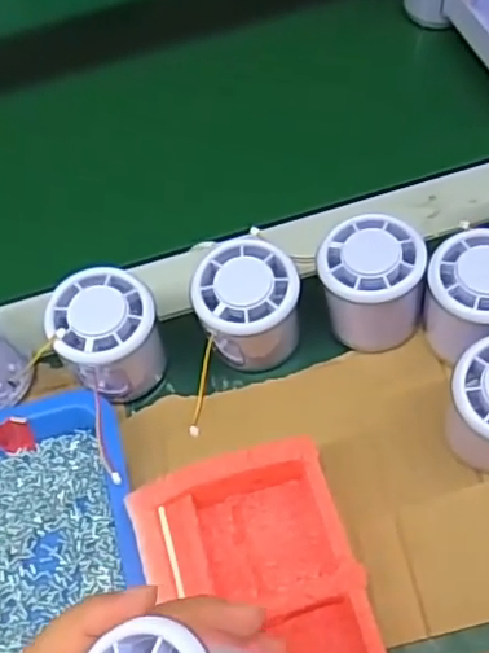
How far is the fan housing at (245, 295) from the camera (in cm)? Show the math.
Edge pixels: (245, 236), (245, 372)
True span ≈ 7.6 cm
Span in pixels = 372 − 236 = 136 px
Focal length ≈ 730 px
Distance = focal length × true span / span in pixels = 730 × 7.6 / 136 = 40.8 cm
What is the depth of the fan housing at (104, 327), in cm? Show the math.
Edge pixels: (112, 267), (112, 402)
True span ≈ 7.6 cm
Span in pixels = 402 − 267 = 135 px
Distance = focal length × true span / span in pixels = 730 × 7.6 / 135 = 41.1 cm
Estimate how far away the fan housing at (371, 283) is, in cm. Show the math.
Edge pixels: (371, 214), (371, 352)
True span ≈ 7.8 cm
Span in pixels = 352 − 214 = 138 px
Distance = focal length × true span / span in pixels = 730 × 7.8 / 138 = 41.3 cm
